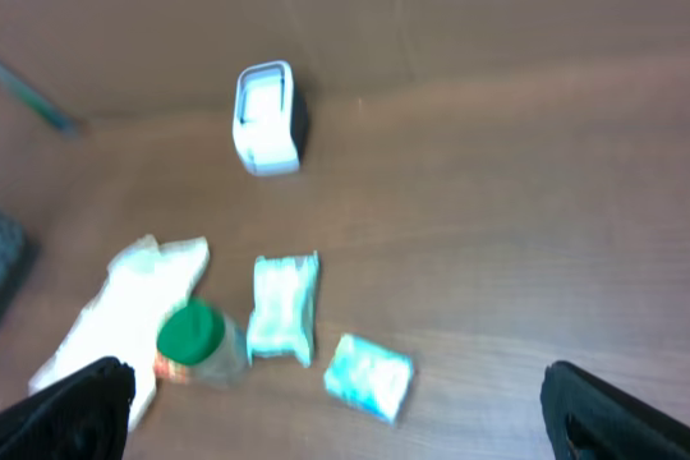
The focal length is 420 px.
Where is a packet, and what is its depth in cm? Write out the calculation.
Location: (369, 372)
Edge pixels: (332, 359), (406, 393)
Size in the image = sqrt((406 - 332)^2 + (393 - 359)^2) = 81 px
Actual size: about 7.4 cm
Depth = focal length * actual size / size in the image = 420 * 7.4 / 81 = 38.4 cm
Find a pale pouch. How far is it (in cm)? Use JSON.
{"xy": [281, 320], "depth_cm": 43.9}
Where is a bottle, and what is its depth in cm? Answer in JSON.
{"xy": [202, 340], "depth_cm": 39.3}
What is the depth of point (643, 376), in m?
0.33
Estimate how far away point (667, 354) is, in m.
0.34
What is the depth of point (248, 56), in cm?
64.1
